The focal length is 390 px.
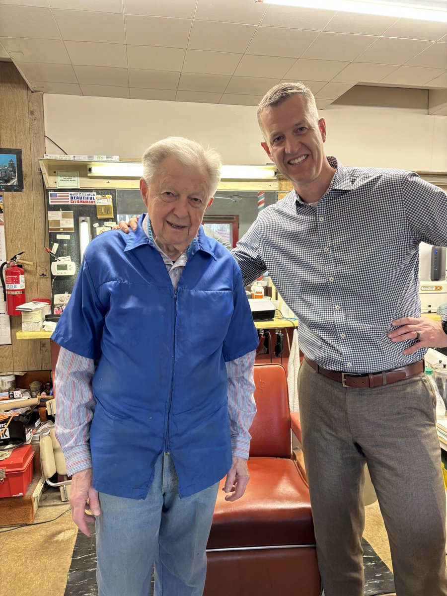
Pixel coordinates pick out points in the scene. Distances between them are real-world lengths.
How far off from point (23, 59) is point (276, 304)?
2984 millimetres

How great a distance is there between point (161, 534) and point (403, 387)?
0.95 meters

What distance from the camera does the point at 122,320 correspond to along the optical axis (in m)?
1.04

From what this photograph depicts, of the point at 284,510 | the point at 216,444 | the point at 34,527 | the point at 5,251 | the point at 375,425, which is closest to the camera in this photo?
the point at 216,444

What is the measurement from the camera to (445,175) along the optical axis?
4270 millimetres

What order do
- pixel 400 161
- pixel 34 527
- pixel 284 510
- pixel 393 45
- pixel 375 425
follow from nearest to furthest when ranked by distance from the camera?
pixel 375 425 → pixel 284 510 → pixel 34 527 → pixel 393 45 → pixel 400 161

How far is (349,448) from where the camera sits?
1.47 metres

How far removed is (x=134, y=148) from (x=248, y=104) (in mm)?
1304

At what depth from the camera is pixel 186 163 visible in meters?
1.07

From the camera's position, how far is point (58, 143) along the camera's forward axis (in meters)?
3.83

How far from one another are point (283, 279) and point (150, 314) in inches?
28.8

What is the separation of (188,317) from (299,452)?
172 centimetres

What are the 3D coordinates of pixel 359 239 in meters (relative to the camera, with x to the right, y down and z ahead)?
(0.51, -0.22, 1.44)

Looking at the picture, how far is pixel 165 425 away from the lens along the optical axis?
3.48 feet

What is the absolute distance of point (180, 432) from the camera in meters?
1.07

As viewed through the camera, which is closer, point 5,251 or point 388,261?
point 388,261

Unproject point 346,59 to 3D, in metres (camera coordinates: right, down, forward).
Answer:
(1.04, -2.01, 3.27)

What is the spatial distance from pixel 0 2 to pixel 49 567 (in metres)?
3.42

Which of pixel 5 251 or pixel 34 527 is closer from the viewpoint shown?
pixel 34 527

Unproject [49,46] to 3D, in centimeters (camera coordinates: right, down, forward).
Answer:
(-133, -192, 297)

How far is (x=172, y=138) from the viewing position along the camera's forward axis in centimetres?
108

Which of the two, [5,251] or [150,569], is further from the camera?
[5,251]

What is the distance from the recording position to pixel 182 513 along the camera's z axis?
3.76ft
